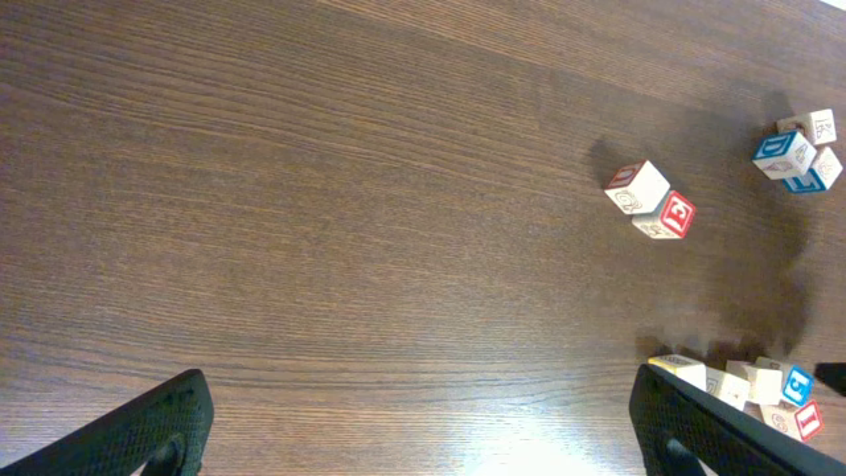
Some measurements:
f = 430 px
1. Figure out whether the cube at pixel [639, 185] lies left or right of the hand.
Right.
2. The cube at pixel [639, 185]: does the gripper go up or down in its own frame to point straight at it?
Down.
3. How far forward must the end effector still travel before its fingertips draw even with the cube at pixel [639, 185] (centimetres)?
25.1 centimetres.
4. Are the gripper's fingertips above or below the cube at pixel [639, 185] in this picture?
Below.
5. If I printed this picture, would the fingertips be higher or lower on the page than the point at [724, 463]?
Higher.
